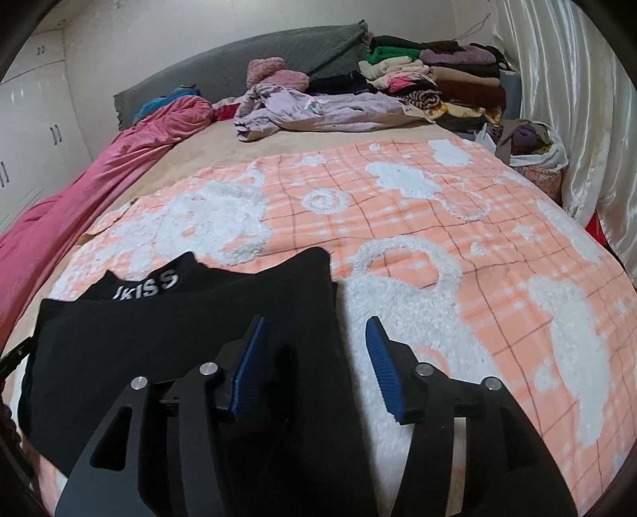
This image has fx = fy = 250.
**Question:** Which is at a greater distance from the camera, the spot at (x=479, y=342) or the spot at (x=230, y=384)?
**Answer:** spot at (x=479, y=342)

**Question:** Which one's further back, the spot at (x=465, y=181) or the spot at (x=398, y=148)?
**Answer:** spot at (x=398, y=148)

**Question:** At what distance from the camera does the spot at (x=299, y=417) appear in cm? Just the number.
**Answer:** 11

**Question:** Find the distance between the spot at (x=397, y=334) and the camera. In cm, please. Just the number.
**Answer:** 16

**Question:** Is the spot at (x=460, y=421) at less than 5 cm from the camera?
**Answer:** no

